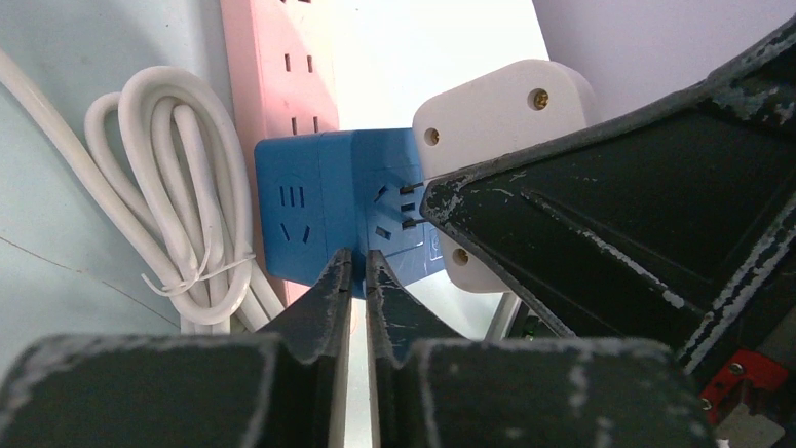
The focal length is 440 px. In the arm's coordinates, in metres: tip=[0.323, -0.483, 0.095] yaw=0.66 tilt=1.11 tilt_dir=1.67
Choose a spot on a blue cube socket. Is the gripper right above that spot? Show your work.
Blue cube socket: at (340, 190)
Spot straight below the gripper: (358, 258)
Error right in the image ~ -0.004 m
Error up in the image ~ 0.023 m
Image right, in the arm's axes = (cos(yaw), sin(yaw)) = (cos(0.66), sin(0.66)) = (0.790, 0.613)
Image up, in the arm's axes = (-sin(yaw), cos(yaw)) = (-0.613, 0.790)
Move = error right * image right + error up * image up = -0.004 * (0.790, 0.613) + 0.023 * (-0.613, 0.790) = (-0.017, 0.016) m
Target = tip + move = (0.323, -0.483) + (-0.017, 0.016) = (0.306, -0.467) m
Length of the move = sqrt((-0.017)**2 + 0.016**2) = 0.023 m
Lined up (within 0.02 m)? 0.023 >= 0.02, so no
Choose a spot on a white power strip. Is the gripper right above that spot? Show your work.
White power strip: at (528, 104)
Spot straight below the gripper: (358, 258)
Error right in the image ~ 0.011 m
Error up in the image ~ 0.046 m
Image right, in the arm's axes = (cos(yaw), sin(yaw)) = (cos(0.66), sin(0.66)) = (0.790, 0.613)
Image up, in the arm's axes = (-sin(yaw), cos(yaw)) = (-0.613, 0.790)
Move = error right * image right + error up * image up = 0.011 * (0.790, 0.613) + 0.046 * (-0.613, 0.790) = (-0.020, 0.043) m
Target = tip + move = (0.323, -0.483) + (-0.020, 0.043) = (0.303, -0.440) m
Length of the move = sqrt((-0.020)**2 + 0.043**2) = 0.047 m
Lined up (within 0.02 m)? 0.047 >= 0.02, so no
